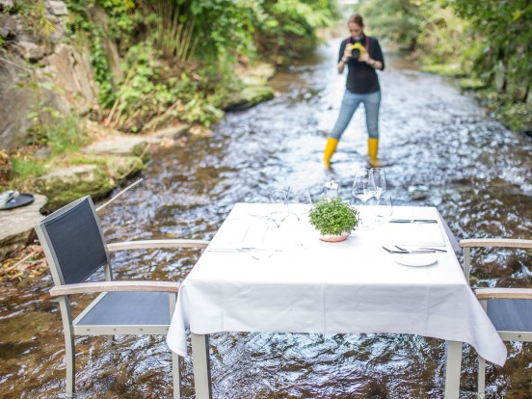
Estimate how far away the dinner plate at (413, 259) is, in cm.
255.1
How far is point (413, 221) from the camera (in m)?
3.062
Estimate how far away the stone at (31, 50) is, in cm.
662.5
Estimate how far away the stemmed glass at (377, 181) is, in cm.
302.0
